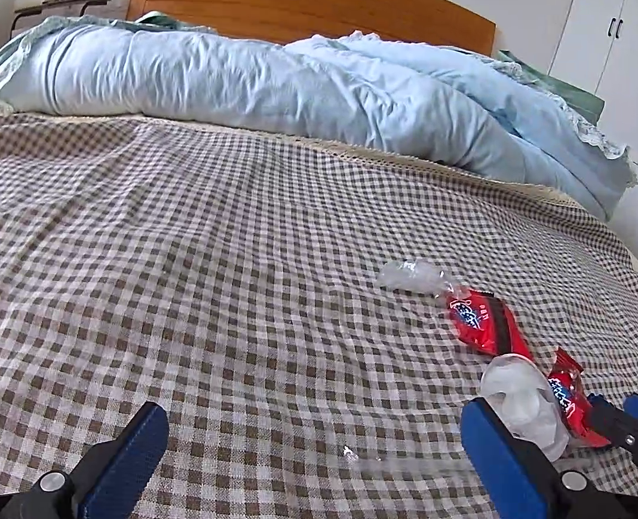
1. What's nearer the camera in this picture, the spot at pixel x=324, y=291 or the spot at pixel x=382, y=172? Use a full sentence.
Out of the spot at pixel x=324, y=291 and the spot at pixel x=382, y=172, closest to the camera is the spot at pixel x=324, y=291.
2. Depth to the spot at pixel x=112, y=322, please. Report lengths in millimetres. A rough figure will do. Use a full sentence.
The distance from the camera to the spot at pixel x=112, y=322 comes out to 186 millimetres.
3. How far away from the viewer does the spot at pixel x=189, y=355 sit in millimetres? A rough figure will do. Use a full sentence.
Seen from the camera, the spot at pixel x=189, y=355 lies at a depth of 191 millimetres.
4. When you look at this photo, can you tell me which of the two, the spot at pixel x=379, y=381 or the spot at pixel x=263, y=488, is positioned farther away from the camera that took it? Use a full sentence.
Measured from the camera, the farther of the spot at pixel x=379, y=381 and the spot at pixel x=263, y=488 is the spot at pixel x=379, y=381.
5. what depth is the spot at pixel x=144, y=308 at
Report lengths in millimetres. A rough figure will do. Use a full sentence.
From the look of it, the spot at pixel x=144, y=308 is 202 millimetres from the camera.
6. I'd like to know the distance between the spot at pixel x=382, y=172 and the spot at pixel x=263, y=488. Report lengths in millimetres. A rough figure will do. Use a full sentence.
The Euclidean distance from the spot at pixel x=382, y=172 to the spot at pixel x=263, y=488 measures 454 millimetres.
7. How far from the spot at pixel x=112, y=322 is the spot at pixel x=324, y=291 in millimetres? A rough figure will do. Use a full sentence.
The spot at pixel x=324, y=291 and the spot at pixel x=112, y=322 are 159 millimetres apart.
